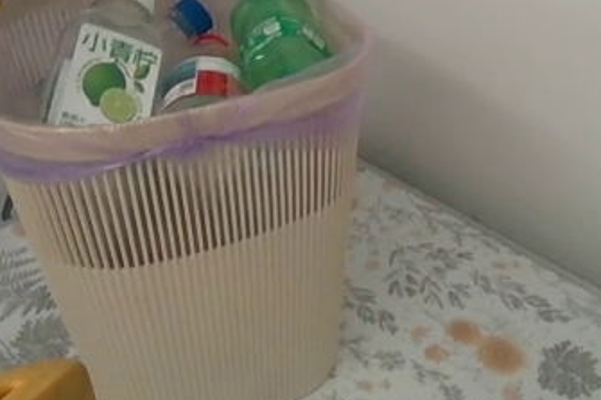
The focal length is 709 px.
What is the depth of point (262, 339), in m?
0.51
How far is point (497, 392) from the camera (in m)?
0.59
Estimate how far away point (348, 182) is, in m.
0.49
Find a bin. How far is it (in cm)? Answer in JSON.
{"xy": [194, 282], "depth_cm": 44.3}
